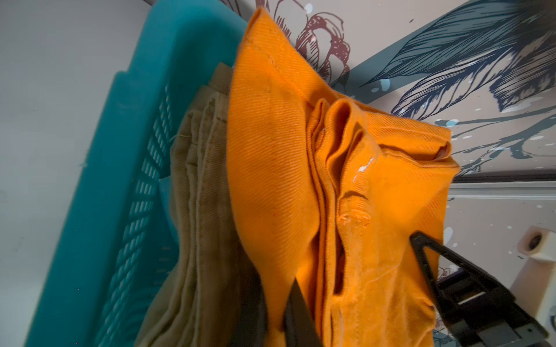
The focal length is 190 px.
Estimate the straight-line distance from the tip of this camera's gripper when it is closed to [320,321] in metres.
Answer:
0.03

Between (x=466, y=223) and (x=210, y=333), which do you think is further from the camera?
(x=466, y=223)

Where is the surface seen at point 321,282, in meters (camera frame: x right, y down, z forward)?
(0.024, 0.055, 0.102)

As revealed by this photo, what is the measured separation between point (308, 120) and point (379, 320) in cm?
18.4

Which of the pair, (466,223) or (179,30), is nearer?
(179,30)

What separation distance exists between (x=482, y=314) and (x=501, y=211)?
613mm

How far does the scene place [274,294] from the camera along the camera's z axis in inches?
2.78

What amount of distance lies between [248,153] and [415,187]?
210 mm

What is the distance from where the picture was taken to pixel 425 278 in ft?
0.72

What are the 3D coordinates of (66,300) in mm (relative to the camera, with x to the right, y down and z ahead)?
(-84, 49, 78)

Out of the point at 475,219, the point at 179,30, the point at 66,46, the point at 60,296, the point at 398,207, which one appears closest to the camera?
the point at 60,296

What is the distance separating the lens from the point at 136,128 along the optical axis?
0.09 m

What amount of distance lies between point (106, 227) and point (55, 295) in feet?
0.09

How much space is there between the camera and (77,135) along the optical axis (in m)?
0.15

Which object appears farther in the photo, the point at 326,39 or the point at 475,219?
the point at 475,219

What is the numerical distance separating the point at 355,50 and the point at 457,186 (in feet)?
2.24

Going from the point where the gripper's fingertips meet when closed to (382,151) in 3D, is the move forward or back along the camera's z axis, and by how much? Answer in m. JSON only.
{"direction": "forward", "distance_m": 0.086}

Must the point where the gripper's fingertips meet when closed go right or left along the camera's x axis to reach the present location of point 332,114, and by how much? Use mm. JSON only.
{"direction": "right", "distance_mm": 36}

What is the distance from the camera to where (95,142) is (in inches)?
3.35

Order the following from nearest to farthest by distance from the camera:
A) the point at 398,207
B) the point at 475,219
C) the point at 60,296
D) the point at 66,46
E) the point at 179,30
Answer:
1. the point at 60,296
2. the point at 179,30
3. the point at 66,46
4. the point at 398,207
5. the point at 475,219

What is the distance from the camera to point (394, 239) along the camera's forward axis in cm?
21.9

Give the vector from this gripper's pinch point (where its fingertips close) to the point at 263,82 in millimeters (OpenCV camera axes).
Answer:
(-6, -92, 3)

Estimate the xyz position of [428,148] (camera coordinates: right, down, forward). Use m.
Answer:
(0.168, -0.022, 0.213)

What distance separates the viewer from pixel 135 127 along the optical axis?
0.09 metres

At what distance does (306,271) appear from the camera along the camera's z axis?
3.92 inches

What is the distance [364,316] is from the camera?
16.4 cm

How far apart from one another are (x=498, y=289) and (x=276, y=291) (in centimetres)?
25.1
